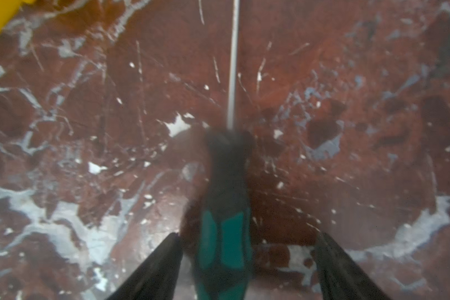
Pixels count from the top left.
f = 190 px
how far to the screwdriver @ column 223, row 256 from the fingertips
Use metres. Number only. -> 0.015
